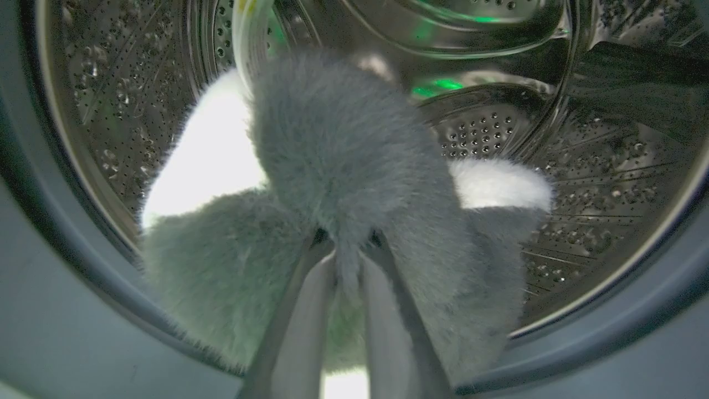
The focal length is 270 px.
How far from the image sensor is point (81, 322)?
129 mm

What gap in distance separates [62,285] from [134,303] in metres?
0.04

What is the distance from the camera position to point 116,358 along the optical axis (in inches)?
5.36

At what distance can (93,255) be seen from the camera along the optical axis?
0.477 feet

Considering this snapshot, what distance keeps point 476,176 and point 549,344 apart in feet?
0.36

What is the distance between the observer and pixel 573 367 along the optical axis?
0.438 feet

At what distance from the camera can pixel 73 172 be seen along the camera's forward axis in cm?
13.8

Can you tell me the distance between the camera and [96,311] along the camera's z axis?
0.14 meters

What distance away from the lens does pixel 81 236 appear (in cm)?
14.1

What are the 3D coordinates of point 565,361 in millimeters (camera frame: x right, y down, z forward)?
(116, 90, 138)

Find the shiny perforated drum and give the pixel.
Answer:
(582, 165)

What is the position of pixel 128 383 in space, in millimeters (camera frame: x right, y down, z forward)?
(-114, 99, 134)

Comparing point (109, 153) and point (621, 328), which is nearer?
point (621, 328)

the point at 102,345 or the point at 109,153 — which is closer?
the point at 102,345

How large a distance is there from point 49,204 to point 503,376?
263 millimetres

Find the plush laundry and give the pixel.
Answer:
(343, 165)

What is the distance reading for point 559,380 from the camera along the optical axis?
13.4 cm

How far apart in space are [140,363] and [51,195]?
100 millimetres
